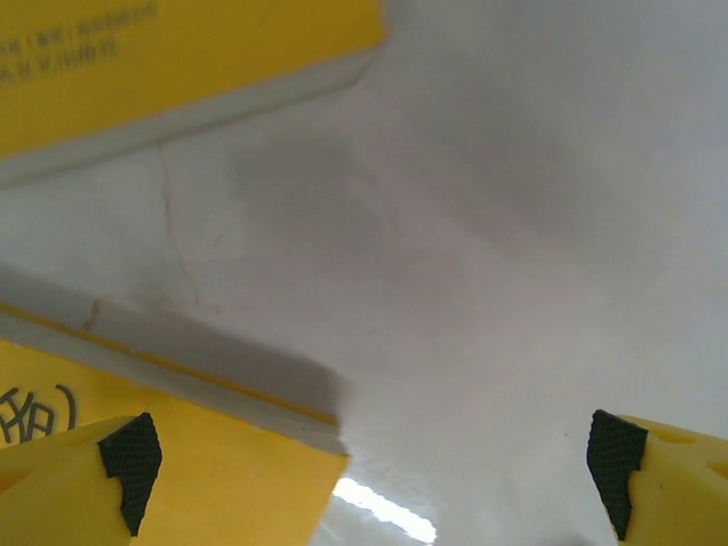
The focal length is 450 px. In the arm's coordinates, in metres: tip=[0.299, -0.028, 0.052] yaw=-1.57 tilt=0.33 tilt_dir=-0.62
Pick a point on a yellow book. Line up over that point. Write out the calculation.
Yellow book: pixel (105, 76)
Spot straight below the gripper: (346, 372)
Offset right in the picture ≈ -0.049 m
Offset up in the picture ≈ 0.075 m
Picture right, in the arm's axes = (cos(yaw), sin(yaw)) = (cos(-1.57), sin(-1.57)) = (0.001, -1.000)
Picture up, in the arm's axes = (-sin(yaw), cos(yaw)) = (1.000, 0.001)
Move = offset right × picture right + offset up × picture up = -0.049 × (0.001, -1.000) + 0.075 × (1.000, 0.001) = (0.075, 0.049) m
Target = tip + move = (0.299, -0.028) + (0.075, 0.049) = (0.374, 0.021) m
Distance to move = √(0.075² + 0.049²) = 0.090 m
Lined up to begin with (within 0.02 m)? 0.090 ≥ 0.02, so no
